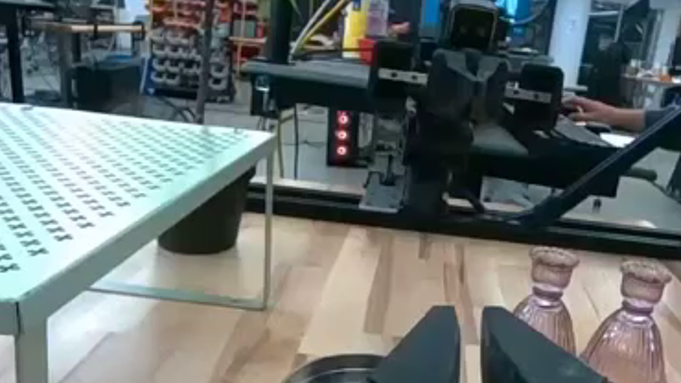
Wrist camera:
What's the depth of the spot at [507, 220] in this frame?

64.9 cm

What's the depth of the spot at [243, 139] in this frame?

44.5 cm

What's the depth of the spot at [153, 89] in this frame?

350.7 cm

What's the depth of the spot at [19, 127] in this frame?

42.5 cm

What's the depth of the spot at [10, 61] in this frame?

304.2 cm

